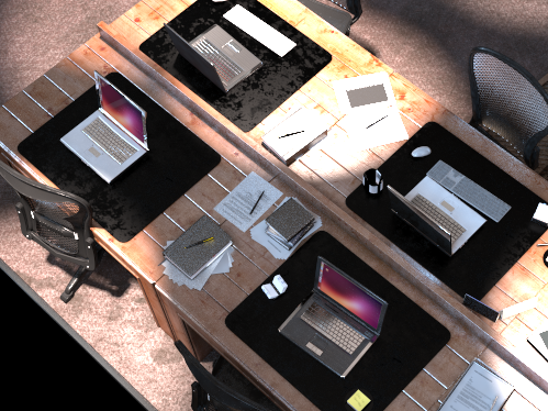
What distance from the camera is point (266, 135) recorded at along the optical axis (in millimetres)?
5014

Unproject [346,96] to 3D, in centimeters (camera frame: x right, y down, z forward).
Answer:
(38, -57, 517)

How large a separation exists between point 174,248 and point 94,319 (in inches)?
38.0

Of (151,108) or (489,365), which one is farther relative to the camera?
(151,108)

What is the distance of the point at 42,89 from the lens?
5.33m

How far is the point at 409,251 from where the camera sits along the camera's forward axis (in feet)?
15.3

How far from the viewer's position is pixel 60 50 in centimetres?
643

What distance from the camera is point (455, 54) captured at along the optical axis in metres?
6.20

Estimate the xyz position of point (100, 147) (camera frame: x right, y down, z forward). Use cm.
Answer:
(-88, -29, 505)

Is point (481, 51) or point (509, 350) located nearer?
point (509, 350)

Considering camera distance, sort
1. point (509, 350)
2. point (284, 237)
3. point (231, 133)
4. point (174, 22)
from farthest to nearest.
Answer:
point (174, 22)
point (231, 133)
point (284, 237)
point (509, 350)

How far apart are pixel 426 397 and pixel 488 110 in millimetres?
1694

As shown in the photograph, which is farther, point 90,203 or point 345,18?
point 345,18

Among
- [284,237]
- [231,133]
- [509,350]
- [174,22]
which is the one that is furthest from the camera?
[174,22]

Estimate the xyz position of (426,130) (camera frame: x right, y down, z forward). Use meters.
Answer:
(0.79, -0.39, 5.03)

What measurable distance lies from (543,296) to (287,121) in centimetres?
157

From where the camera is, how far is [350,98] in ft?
16.9

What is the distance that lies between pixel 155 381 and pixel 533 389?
2.03 m

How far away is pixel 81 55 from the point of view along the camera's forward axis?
17.8 ft

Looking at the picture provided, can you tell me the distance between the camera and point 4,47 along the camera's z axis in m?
6.46

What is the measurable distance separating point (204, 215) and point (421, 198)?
106cm

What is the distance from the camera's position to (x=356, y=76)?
5242 mm

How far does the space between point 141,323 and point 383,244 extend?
5.07 ft
